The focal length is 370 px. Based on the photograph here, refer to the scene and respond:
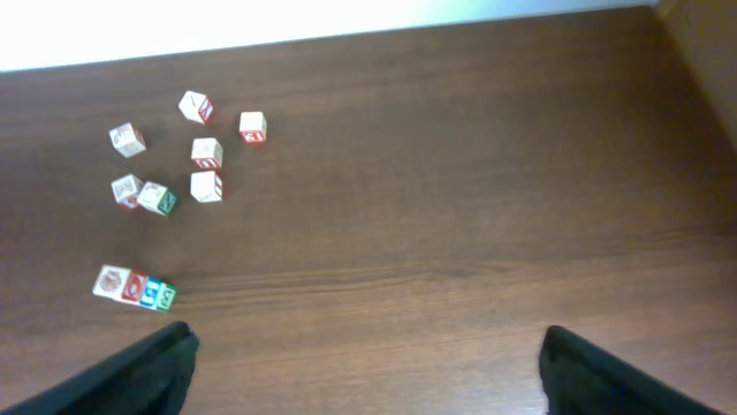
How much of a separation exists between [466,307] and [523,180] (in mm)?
196

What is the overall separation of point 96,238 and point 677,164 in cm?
80.5

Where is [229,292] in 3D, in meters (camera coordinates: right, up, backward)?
(-0.167, -0.106, -0.460)

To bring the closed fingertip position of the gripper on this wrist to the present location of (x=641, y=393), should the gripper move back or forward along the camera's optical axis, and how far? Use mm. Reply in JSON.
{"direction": "back", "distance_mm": 33}

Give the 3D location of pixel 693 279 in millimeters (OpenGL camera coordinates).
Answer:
(408, -91, -459)

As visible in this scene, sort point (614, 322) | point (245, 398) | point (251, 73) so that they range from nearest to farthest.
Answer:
point (245, 398)
point (614, 322)
point (251, 73)

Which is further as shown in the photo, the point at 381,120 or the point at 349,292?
the point at 381,120

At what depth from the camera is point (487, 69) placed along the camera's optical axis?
594 millimetres

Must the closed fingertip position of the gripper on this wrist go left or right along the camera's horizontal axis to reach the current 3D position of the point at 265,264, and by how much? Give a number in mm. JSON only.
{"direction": "left", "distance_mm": 126}

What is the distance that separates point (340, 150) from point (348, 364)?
284mm

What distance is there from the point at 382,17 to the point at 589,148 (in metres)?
0.377

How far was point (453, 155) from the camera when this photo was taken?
0.533 metres

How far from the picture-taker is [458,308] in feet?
1.474

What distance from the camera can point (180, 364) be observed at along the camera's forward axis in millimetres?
88

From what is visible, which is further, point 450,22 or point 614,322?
point 450,22

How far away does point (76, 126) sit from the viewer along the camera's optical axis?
0.560 m

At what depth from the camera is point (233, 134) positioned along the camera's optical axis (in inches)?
21.65

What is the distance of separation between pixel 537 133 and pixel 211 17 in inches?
20.51

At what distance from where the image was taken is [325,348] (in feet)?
1.423

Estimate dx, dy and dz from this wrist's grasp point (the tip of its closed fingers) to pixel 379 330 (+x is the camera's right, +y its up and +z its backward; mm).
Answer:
(17, -112, -346)

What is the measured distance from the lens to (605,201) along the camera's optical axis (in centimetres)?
50.2

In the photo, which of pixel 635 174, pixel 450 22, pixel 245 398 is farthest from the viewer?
pixel 450 22

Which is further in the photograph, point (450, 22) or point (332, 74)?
point (450, 22)

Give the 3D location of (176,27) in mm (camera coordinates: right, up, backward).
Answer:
(-291, 277, -573)

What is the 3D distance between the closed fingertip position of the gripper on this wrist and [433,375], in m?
0.370

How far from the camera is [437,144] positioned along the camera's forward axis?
53.9 cm

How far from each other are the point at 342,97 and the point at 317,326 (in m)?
0.338
